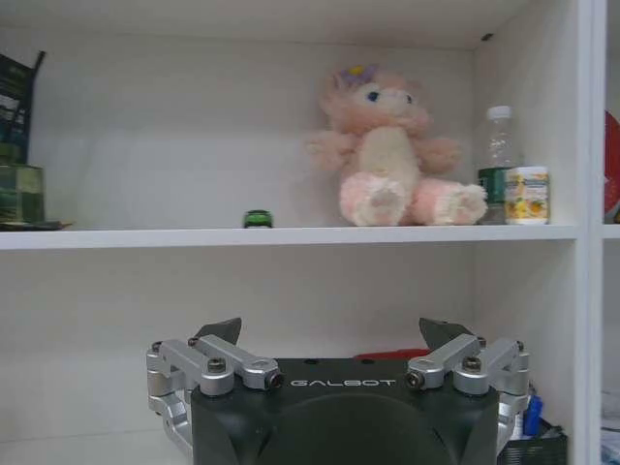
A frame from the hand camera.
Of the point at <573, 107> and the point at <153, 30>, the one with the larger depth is the point at <153, 30>.
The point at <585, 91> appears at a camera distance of forty-seven centimetres.
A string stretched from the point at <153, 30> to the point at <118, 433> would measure sixty-seven centimetres.
